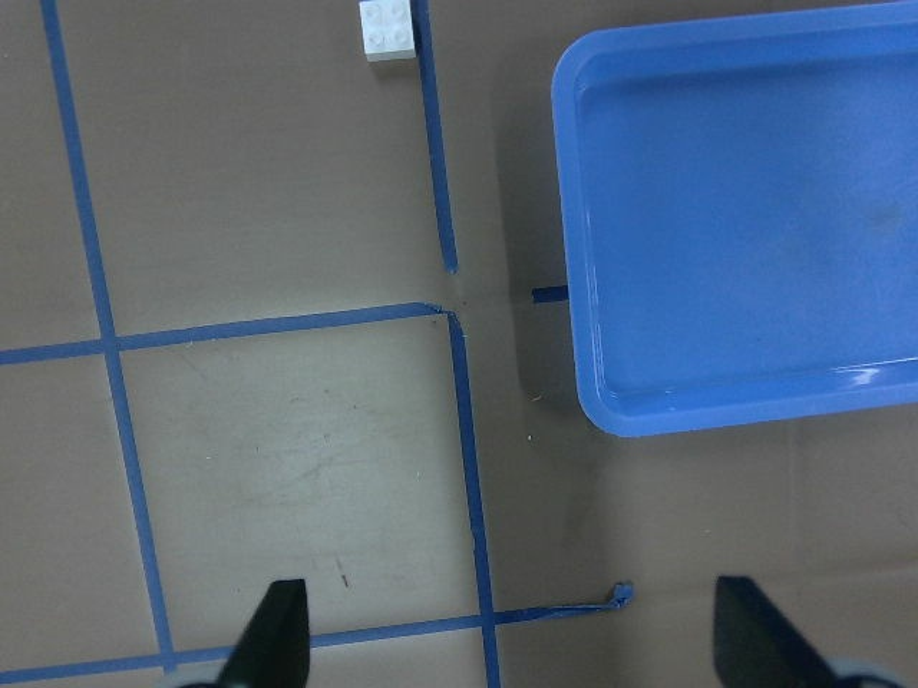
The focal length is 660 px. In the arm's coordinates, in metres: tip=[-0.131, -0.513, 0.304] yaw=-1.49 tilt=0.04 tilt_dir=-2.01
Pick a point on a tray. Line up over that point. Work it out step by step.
Tray: pixel (737, 154)
Going straight down, the gripper lands at: (464, 373)
Gap right in the picture ≈ 0.188 m
Gap up in the picture ≈ 0.149 m
Picture right, in the arm's axes = (cos(yaw), sin(yaw)) = (cos(-1.49), sin(-1.49)) = (0.081, -0.997)
Picture up, in the arm's axes = (-sin(yaw), cos(yaw)) = (0.997, 0.081)
Move = gap right × picture right + gap up × picture up = 0.188 × (0.081, -0.997) + 0.149 × (0.997, 0.081) = (0.164, -0.175) m
New position = tip + move = (-0.131, -0.513) + (0.164, -0.175) = (0.033, -0.688) m
Distance to move = √(0.164² + (-0.175)²) = 0.240 m
Lined up before moving (within 0.02 m)? 0.240 ≥ 0.02, so no
